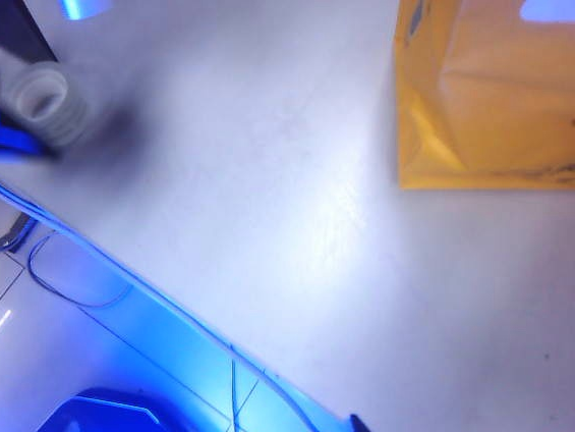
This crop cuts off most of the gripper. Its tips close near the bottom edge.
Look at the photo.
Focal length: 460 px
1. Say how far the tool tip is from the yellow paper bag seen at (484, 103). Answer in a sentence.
The yellow paper bag seen at (484, 103) is located 128 millimetres from the end effector's fingertips.
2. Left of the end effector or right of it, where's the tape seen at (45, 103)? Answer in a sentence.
In this image, the tape seen at (45, 103) sits on the gripper's left.
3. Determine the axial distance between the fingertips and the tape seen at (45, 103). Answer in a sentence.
In the gripper's forward direction, the gap from the tips to the tape seen at (45, 103) measures 212 millimetres.
